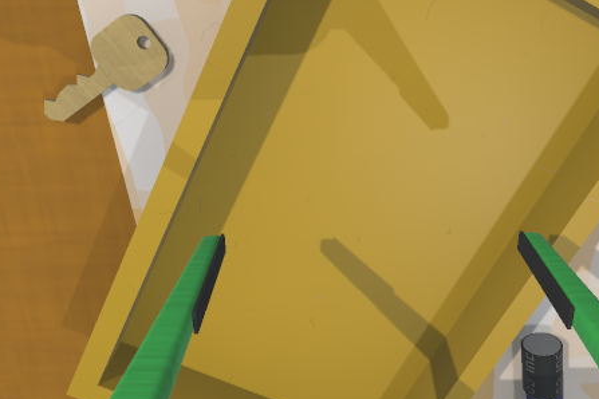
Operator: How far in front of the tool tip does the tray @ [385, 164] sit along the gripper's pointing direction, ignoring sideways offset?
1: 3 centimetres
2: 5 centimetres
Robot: 2
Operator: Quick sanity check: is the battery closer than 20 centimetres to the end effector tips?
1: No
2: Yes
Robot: 2
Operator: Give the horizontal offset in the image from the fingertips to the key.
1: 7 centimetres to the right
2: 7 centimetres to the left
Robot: 2
